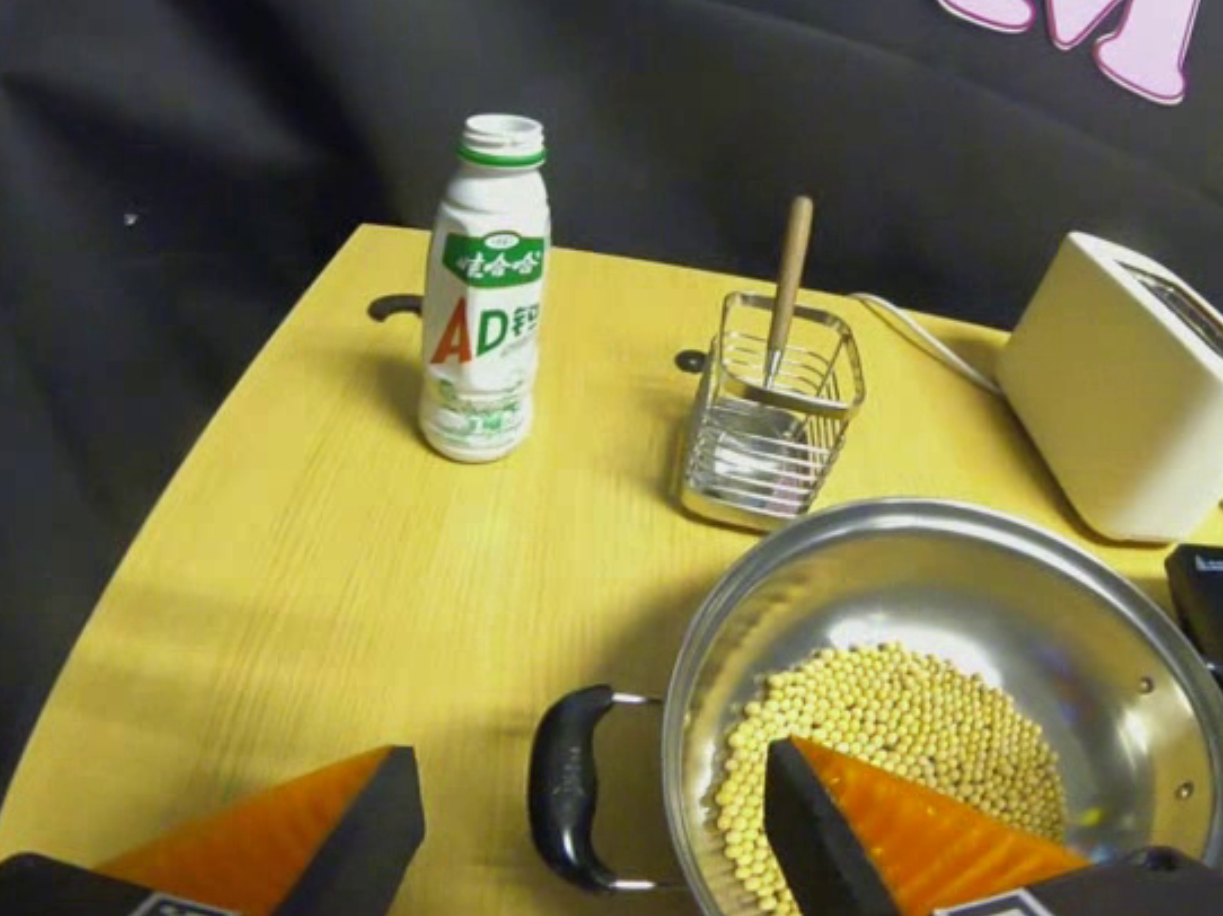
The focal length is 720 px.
Input: What's the minimum gripper opening that fits around the white bottle?
A) 2 cm
B) 6 cm
C) 3 cm
Output: B
Input: Give the 3D distance separating the white bottle near (488,260) and the white toaster near (1149,400).
A) 29 cm
B) 65 cm
C) 97 cm
D) 43 cm
Output: D
Input: The white bottle is how far from the camera?
A) 62 cm
B) 32 cm
Output: B
